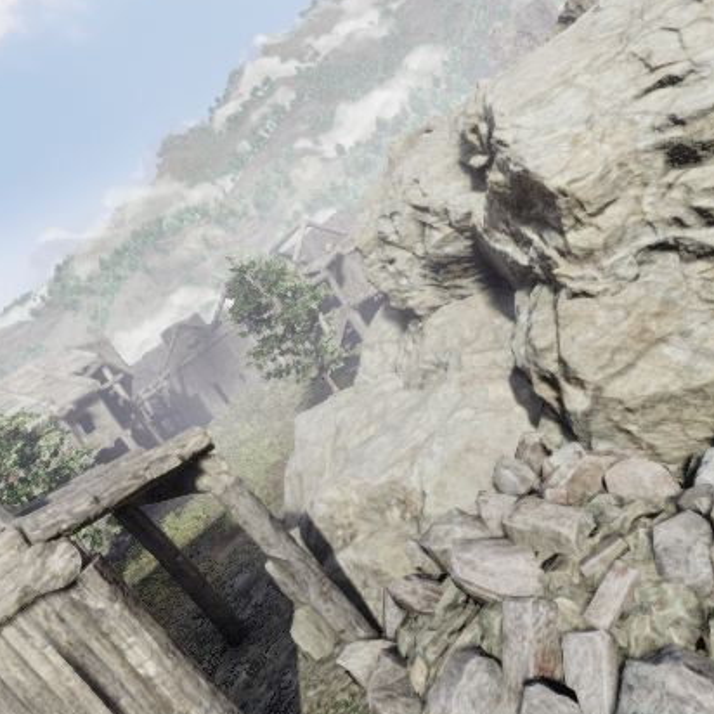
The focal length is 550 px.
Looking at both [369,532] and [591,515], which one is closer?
[591,515]

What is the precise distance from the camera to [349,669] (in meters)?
8.59

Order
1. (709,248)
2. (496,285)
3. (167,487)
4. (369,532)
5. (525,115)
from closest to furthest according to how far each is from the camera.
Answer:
(709,248), (525,115), (167,487), (369,532), (496,285)

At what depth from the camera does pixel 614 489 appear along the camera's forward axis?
7.07 metres

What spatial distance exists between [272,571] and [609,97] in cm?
1079

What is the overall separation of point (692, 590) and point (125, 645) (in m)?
6.27

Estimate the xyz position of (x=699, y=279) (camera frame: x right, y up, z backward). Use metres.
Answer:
(4.38, 1.01, -6.84)

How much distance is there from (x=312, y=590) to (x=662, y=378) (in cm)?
573

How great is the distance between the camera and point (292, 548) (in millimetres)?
8681

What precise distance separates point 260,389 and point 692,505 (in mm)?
38650

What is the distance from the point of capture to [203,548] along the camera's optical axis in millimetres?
20202

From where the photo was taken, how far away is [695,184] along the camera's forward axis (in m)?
6.58

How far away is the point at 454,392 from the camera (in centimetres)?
1167

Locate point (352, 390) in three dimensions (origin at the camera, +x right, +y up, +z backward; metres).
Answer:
(-0.10, -0.95, -17.87)

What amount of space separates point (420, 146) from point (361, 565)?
9790 millimetres

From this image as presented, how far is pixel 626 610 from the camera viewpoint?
5.85m

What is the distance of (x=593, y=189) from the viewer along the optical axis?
7.10m

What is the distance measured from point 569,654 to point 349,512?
5404mm

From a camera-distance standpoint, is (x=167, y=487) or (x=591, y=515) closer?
(x=591, y=515)

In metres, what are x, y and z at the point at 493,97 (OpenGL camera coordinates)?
(2.29, 4.36, -8.70)

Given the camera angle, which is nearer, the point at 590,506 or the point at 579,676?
the point at 579,676

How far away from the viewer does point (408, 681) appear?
7.58m

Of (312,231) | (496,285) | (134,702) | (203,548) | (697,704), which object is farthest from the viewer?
(312,231)
